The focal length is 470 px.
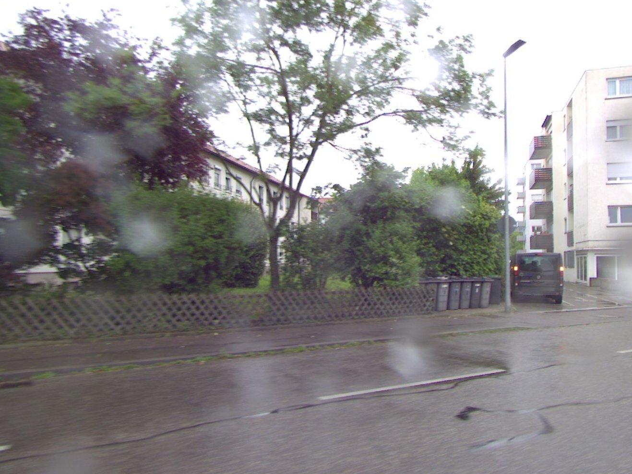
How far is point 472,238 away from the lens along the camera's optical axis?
56.3 feet

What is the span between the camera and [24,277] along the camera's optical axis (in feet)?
31.4

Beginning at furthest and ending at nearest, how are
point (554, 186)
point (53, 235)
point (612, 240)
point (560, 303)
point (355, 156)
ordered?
point (554, 186), point (612, 240), point (560, 303), point (355, 156), point (53, 235)

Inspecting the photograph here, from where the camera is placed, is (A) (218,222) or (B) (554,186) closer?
(A) (218,222)

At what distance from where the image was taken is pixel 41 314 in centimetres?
894

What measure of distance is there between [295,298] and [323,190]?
4.77 metres

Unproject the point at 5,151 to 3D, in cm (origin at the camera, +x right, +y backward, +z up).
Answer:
(-580, -912, 154)

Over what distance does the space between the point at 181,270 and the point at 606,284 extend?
25.4 meters

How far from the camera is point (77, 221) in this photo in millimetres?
9584

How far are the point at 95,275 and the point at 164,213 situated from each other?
8.40 ft

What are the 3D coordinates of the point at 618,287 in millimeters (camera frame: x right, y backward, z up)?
(16188, -24599, -2574)

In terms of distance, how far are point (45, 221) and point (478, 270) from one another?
46.5 feet

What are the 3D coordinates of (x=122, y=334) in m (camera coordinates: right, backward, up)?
(-3.83, -9.48, -1.86)

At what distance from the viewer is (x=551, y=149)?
4036 cm

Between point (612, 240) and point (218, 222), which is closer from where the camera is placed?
point (218, 222)

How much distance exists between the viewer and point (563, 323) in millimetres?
11609

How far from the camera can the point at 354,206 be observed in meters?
14.7

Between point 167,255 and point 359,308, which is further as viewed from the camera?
point 359,308

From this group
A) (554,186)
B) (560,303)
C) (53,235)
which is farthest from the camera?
(554,186)

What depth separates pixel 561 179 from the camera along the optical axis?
39.5 m

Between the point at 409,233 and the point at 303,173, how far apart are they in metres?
4.47

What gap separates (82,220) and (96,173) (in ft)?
3.35

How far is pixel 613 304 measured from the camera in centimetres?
1670
